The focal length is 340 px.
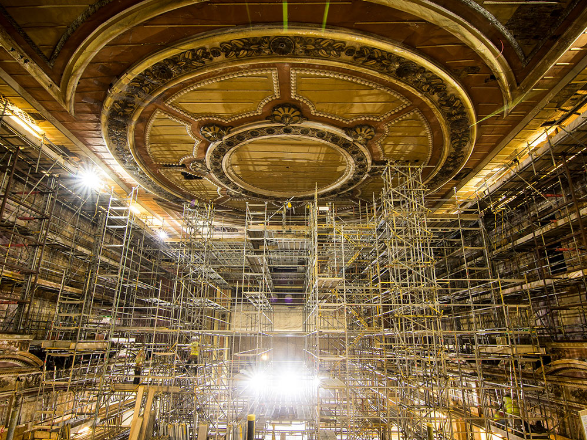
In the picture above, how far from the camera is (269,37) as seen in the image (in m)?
6.31

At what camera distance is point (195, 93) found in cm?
762

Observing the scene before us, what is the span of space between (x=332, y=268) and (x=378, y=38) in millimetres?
9491

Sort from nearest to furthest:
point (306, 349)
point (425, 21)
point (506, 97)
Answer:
point (425, 21)
point (506, 97)
point (306, 349)

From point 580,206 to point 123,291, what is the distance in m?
16.5

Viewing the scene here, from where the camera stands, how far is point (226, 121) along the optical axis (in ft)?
28.5

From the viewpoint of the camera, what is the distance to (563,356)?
8.53 meters

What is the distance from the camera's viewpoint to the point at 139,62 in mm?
6668

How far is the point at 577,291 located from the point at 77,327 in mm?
14732

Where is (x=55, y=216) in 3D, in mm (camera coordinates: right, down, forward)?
(-8149, -133, 11552)

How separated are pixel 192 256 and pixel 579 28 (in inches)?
442

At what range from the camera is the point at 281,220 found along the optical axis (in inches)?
585

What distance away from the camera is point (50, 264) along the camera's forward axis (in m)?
11.1

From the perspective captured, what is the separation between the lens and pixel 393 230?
8.87 m

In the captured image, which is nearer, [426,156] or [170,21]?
[170,21]

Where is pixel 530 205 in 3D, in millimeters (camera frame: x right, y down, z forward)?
(7803, -498, 11449)

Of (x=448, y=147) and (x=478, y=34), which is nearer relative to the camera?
(x=478, y=34)

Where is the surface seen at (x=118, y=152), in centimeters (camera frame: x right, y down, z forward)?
(-494, -192, 955)

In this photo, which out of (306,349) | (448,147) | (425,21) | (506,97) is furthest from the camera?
(306,349)

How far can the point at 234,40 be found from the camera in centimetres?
632

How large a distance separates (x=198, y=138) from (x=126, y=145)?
76.8 inches

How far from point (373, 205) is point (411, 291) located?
479cm

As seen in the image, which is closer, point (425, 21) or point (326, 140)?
point (425, 21)
